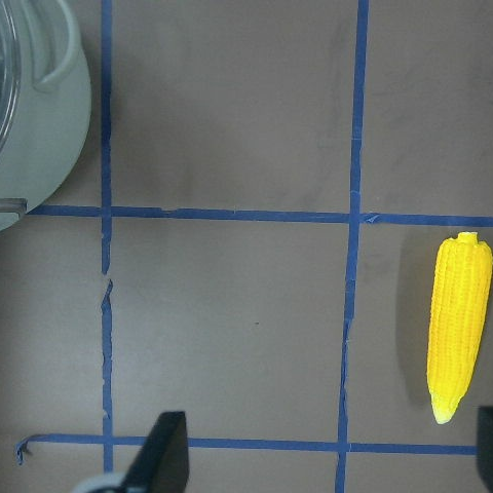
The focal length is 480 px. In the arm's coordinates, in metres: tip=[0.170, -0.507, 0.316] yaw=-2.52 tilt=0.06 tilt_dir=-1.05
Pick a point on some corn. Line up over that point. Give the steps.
Corn: at (463, 264)
Going straight down, the gripper lands at: (307, 291)
Gap right in the image ≈ 0.141 m
Gap up in the image ≈ 0.027 m
Image right, in the arm's axes = (cos(yaw), sin(yaw)) = (cos(-2.52), sin(-2.52)) = (-0.813, -0.582)
Image up, in the arm's axes = (-sin(yaw), cos(yaw)) = (0.582, -0.813)
Move = gap right * image right + gap up * image up = 0.141 * (-0.813, -0.582) + 0.027 * (0.582, -0.813) = (-0.099, -0.104) m
Goal = tip + move = (0.170, -0.507) + (-0.099, -0.104) = (0.071, -0.611) m
Distance to move = sqrt((-0.099)^2 + (-0.104)^2) = 0.144 m
Lined up already (within 0.02 m)? 0.144 >= 0.02, so no
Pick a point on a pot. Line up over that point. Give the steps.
Pot: at (26, 69)
Going straight down, the gripper lands at: (307, 291)
Gap right in the image ≈ -0.194 m
Gap up in the image ≈ 0.179 m
Image right, in the arm's axes = (cos(yaw), sin(yaw)) = (cos(-2.52), sin(-2.52)) = (-0.813, -0.582)
Image up, in the arm's axes = (-sin(yaw), cos(yaw)) = (0.582, -0.813)
Move = gap right * image right + gap up * image up = -0.194 * (-0.813, -0.582) + 0.179 * (0.582, -0.813) = (0.262, -0.033) m
Goal = tip + move = (0.170, -0.507) + (0.262, -0.033) = (0.432, -0.540) m
Distance to move = sqrt(0.262^2 + (-0.033)^2) = 0.264 m
Lined up already (within 0.02 m)? 0.264 >= 0.02, so no
